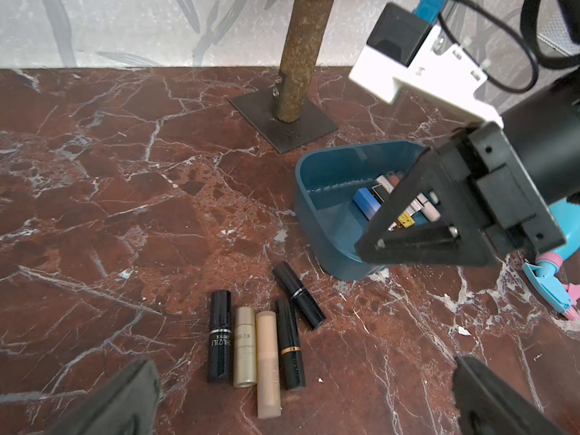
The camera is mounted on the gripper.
Looking at this photo, what's the depth of the point at [361, 244]? 0.21 meters
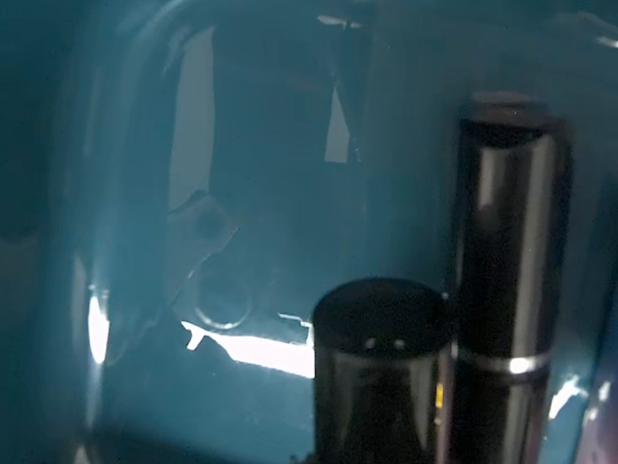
Looking at this photo, what's the depth of the point at [407, 70]? 0.10 meters
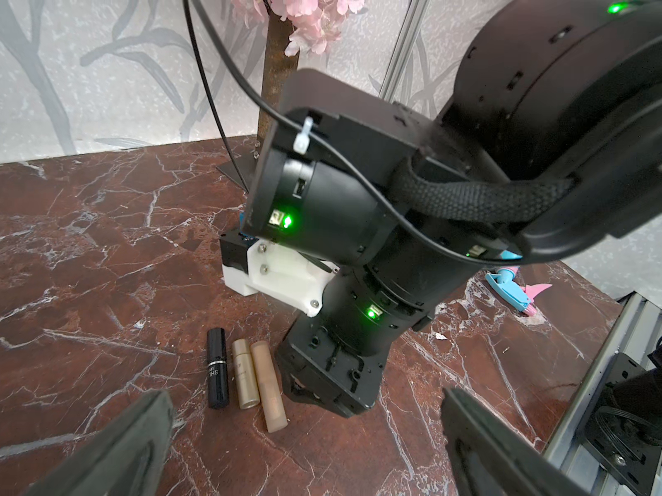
Looking at this photo, what's the depth of the point at [608, 67]? 0.08 meters
